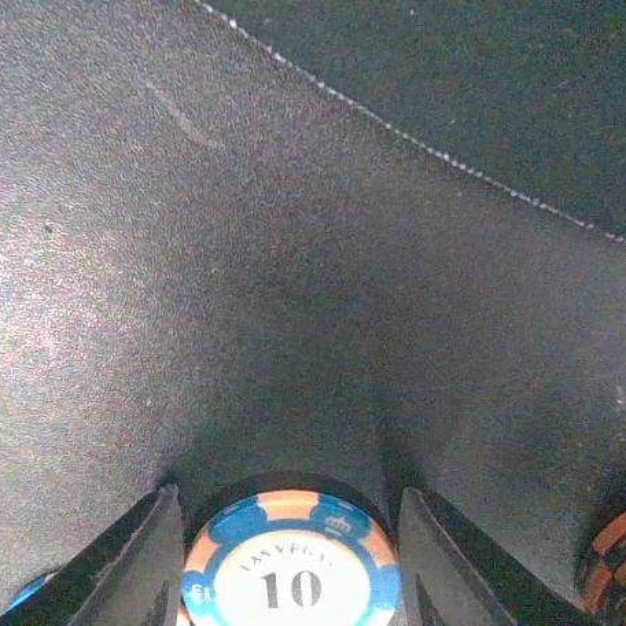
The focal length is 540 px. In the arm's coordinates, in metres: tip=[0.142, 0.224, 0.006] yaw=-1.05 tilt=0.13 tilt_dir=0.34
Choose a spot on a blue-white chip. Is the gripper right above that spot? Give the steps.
Blue-white chip: pixel (291, 575)
Going straight down, the gripper lands at: (291, 518)
Offset right in the picture ≈ 0.000 m
Offset up in the picture ≈ -0.007 m
Picture right, in the arm's axes = (cos(yaw), sin(yaw)) = (cos(-1.05), sin(-1.05)) = (0.498, -0.867)
Picture up, in the arm's axes = (-sin(yaw), cos(yaw)) = (0.867, 0.498)
Move = offset right × picture right + offset up × picture up = 0.000 × (0.498, -0.867) + (-0.007) × (0.867, 0.498) = (-0.006, -0.003) m
New position = tip + move = (0.142, 0.224) + (-0.006, -0.003) = (0.136, 0.221) m
Length of the move = √((-0.006)² + (-0.003)²) = 0.007 m
Lined up (within 0.02 m)? 0.007 < 0.02, so yes
